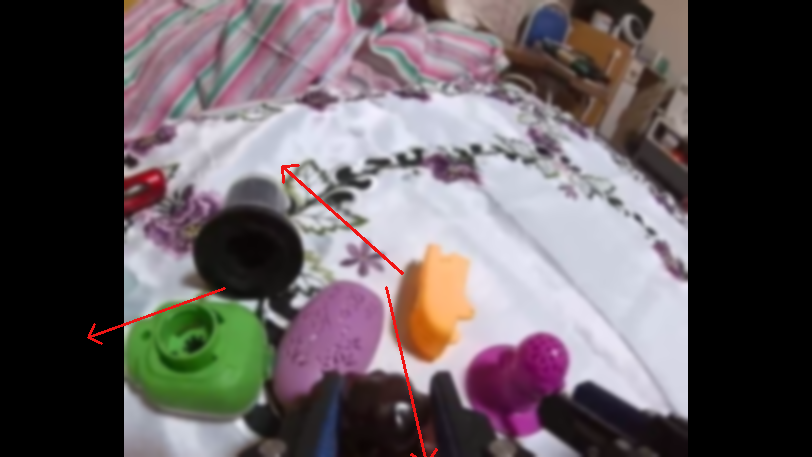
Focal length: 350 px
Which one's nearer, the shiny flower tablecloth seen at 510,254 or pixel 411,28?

the shiny flower tablecloth seen at 510,254

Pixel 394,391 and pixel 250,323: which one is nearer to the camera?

pixel 394,391

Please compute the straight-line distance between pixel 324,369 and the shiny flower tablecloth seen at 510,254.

17.0 centimeters

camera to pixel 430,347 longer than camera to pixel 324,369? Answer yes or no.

yes

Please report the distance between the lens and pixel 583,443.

11.4 centimeters

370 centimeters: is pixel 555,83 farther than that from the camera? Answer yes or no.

no

